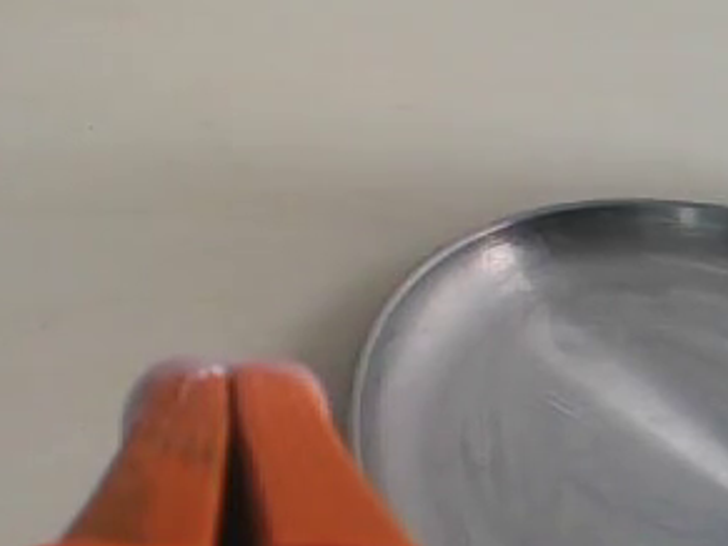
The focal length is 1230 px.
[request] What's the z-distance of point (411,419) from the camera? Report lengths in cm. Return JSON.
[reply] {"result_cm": 36.7}
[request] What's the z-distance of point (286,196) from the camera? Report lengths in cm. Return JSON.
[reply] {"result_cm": 45.2}
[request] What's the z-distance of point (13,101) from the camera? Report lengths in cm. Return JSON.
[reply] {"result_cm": 47.3}
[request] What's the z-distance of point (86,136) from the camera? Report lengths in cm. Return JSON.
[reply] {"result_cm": 46.2}
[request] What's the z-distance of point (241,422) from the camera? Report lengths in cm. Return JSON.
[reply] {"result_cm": 10.5}
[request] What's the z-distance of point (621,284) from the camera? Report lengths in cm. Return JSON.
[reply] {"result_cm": 43.5}
